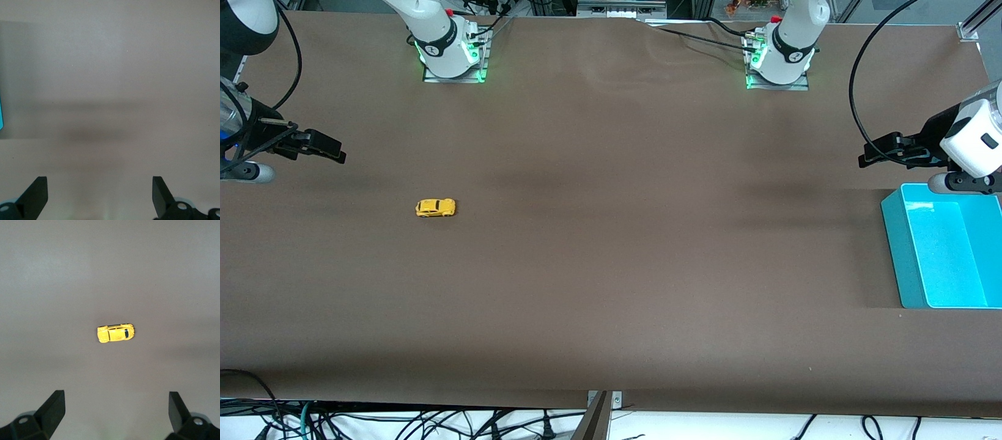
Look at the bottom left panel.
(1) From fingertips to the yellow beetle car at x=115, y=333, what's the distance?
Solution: 337 mm.
